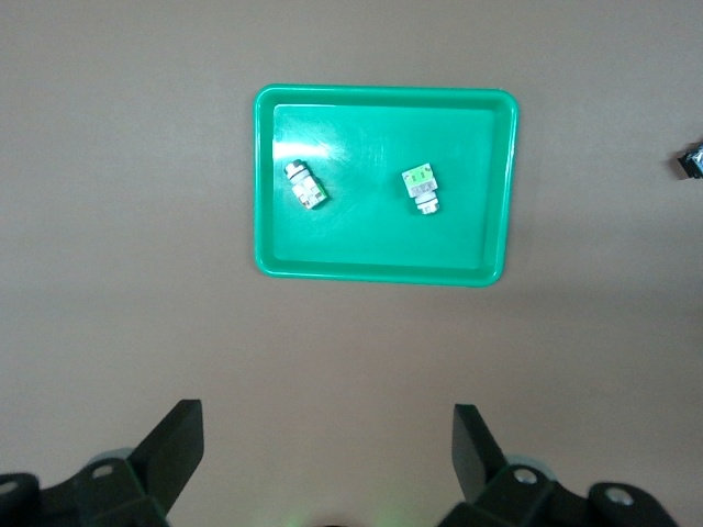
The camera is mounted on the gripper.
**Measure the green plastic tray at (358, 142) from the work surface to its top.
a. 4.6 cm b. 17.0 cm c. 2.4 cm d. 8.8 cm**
c

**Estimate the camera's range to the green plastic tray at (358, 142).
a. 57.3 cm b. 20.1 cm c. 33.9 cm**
a

